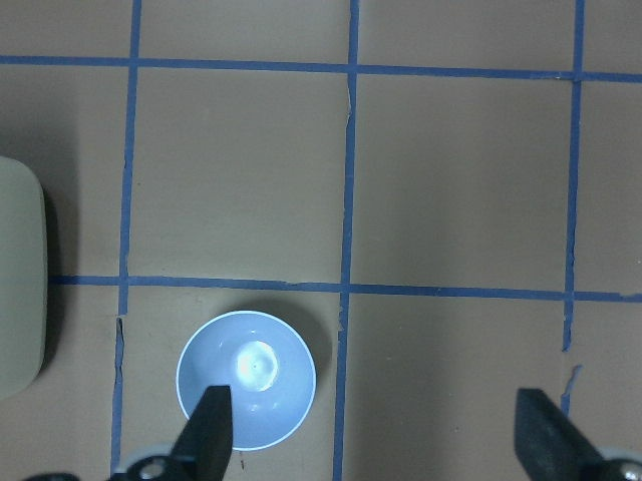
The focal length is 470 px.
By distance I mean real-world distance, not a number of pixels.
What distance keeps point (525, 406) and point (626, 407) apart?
46.0 cm

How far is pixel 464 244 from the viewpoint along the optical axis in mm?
503

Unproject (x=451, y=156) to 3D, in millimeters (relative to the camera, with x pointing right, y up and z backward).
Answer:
(139, 93, -505)

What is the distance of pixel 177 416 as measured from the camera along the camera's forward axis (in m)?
0.51

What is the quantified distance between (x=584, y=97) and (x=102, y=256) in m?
0.55

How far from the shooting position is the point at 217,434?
0.13 meters

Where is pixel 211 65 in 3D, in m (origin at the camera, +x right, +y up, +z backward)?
(-0.124, 0.196, -0.514)

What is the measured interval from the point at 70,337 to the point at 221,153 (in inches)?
10.33

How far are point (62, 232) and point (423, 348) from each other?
1.367 feet

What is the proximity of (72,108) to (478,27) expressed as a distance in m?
0.46

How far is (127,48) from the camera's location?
0.52 m

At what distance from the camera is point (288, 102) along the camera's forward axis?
1.676 feet

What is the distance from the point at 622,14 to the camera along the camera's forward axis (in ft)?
1.64

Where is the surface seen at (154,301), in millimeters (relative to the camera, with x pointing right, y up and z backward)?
(-185, -65, -512)

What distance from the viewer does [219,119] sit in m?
0.51

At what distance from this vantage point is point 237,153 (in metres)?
0.51

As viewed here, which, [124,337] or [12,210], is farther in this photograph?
[124,337]

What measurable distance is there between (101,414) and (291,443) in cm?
21.1

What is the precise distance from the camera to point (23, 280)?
0.47m

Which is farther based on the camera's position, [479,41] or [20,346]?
[479,41]
